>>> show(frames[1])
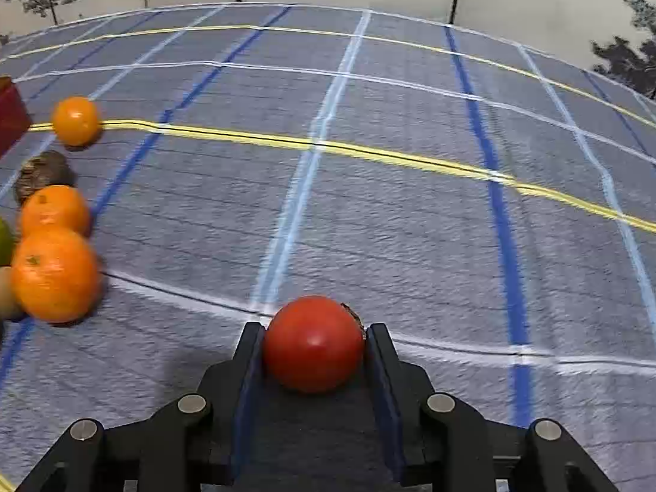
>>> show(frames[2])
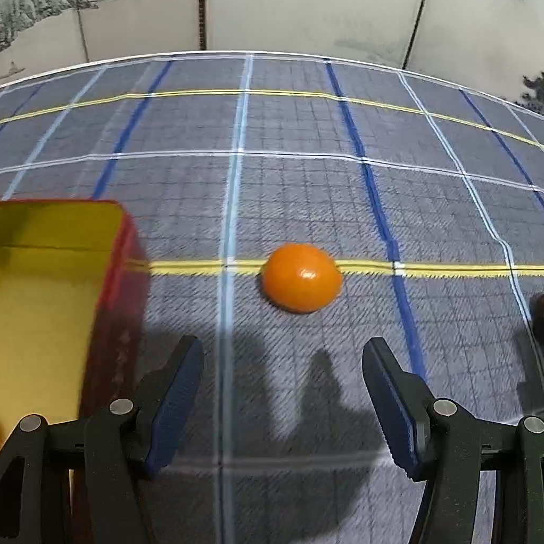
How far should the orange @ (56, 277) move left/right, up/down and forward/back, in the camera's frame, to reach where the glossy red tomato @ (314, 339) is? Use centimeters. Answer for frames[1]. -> 9.7 centimetres to the right, 1.4 centimetres down and 1.2 centimetres back
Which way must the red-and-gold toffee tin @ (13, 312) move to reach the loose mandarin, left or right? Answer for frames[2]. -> Right
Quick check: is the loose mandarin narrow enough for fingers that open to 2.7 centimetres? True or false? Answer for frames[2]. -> False
